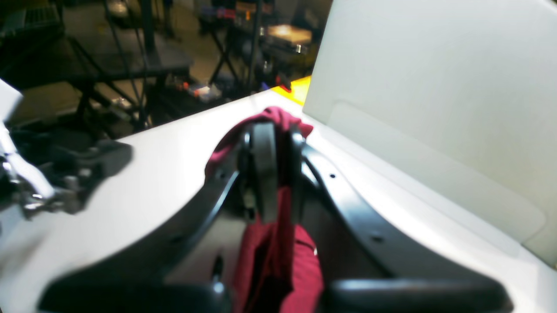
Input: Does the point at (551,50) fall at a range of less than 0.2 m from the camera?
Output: no
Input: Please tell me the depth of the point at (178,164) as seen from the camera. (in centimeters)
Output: around 50.8 cm
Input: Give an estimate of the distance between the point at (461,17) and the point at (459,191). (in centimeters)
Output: around 37.4 cm
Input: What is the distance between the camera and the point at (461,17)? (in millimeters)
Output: around 439 mm
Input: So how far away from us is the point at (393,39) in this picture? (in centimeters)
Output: around 52.7 cm
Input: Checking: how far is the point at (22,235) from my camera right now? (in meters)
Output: around 0.346 m
